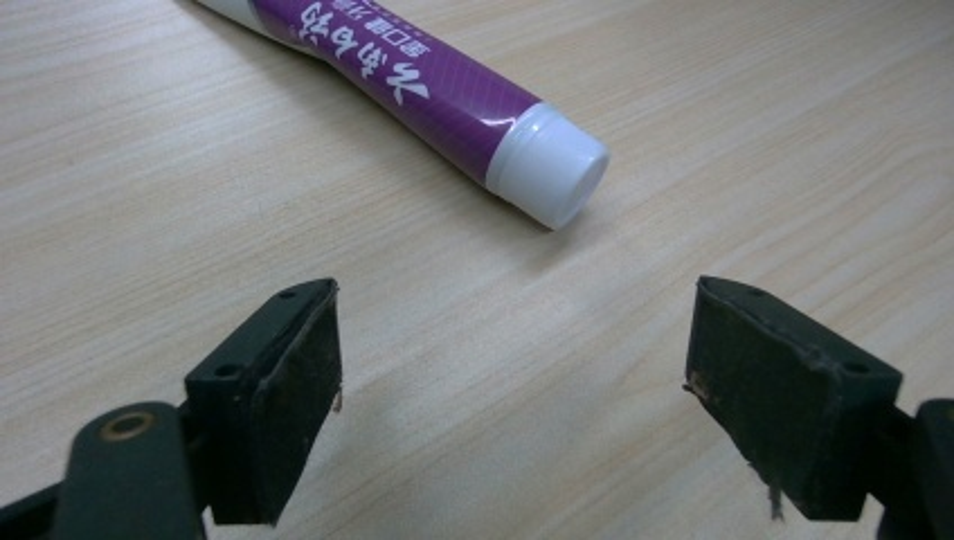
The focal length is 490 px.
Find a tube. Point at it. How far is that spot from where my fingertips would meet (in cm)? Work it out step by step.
Where the fingertips would meet: pixel (518, 302), depth ≈ 11.4 cm
Tube: pixel (484, 122), depth ≈ 13.2 cm
Forward = object depth − fingertip depth = 13.2 − 11.4 = 1.8 cm
Right of the fingertips ≈ -0.8 cm
Down from the fingertips ≈ -4.7 cm
Total distance = √(forward² + right² + down²) = √(1.8² + (-0.8)² + (-4.7)²) = 5.1 cm
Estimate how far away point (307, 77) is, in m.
0.174
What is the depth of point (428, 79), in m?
0.138
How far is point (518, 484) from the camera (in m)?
0.112
